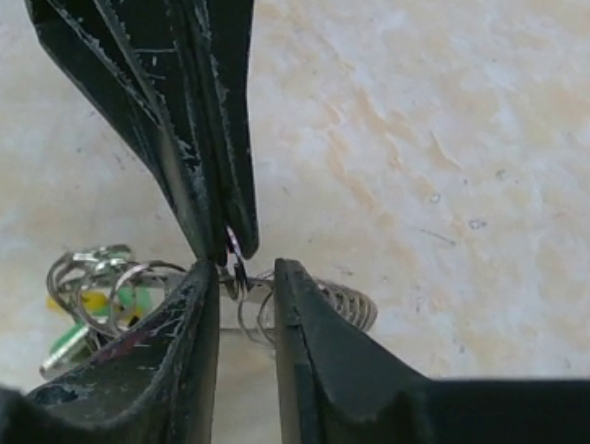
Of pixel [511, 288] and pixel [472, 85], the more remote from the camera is pixel [472, 85].
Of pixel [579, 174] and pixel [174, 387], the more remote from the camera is pixel [579, 174].
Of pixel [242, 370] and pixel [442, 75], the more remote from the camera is pixel [442, 75].
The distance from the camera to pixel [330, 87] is 343 mm.
